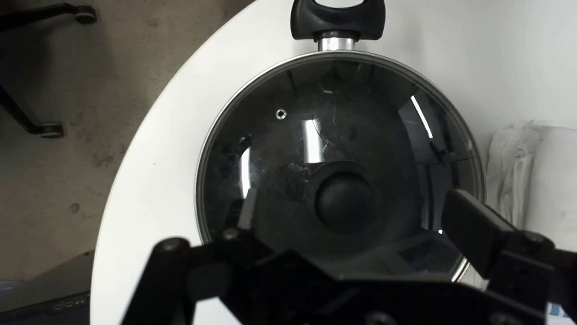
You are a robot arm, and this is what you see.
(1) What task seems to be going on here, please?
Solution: Handling a lidded pan
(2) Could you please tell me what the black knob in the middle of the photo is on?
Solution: The black knob is on a dark, see-through glass lid.
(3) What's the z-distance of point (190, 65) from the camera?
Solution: Around 409 millimeters.
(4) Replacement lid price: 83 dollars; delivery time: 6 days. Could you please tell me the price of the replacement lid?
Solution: The replacement lid costs 83 dollars.
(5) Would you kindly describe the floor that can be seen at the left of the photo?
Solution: The floor is a plain, brownish-grey surface with some marks on it, and it looks like concrete.
